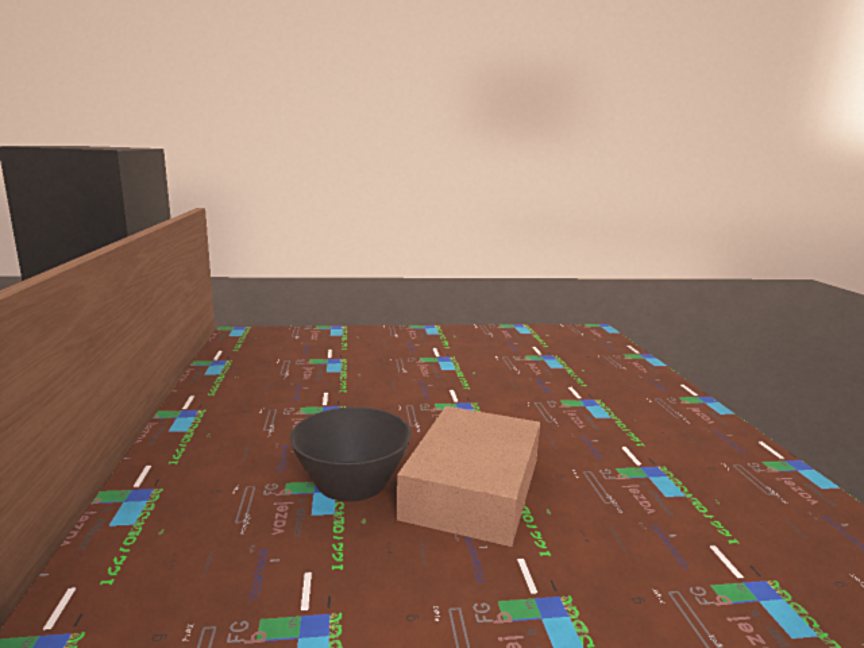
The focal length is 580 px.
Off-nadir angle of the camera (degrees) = 73°
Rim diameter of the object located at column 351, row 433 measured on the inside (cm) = 15.6 cm
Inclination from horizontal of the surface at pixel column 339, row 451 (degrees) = 63°
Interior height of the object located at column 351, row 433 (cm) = 7.1 cm
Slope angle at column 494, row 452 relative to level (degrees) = 0°
